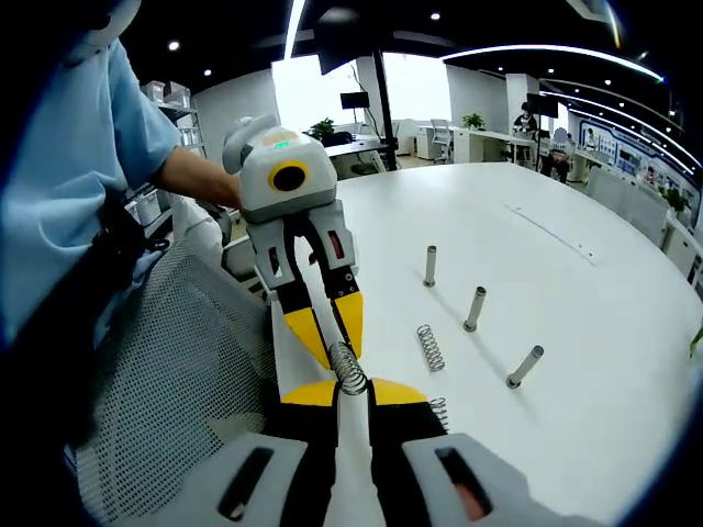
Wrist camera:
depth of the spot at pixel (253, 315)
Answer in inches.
about 11.6 inches

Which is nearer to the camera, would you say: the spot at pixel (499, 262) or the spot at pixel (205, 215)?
the spot at pixel (499, 262)

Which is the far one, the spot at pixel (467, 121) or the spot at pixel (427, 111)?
the spot at pixel (427, 111)

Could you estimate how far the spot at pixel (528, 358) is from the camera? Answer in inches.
about 5.8 inches

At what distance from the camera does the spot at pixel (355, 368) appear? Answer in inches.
about 5.3 inches

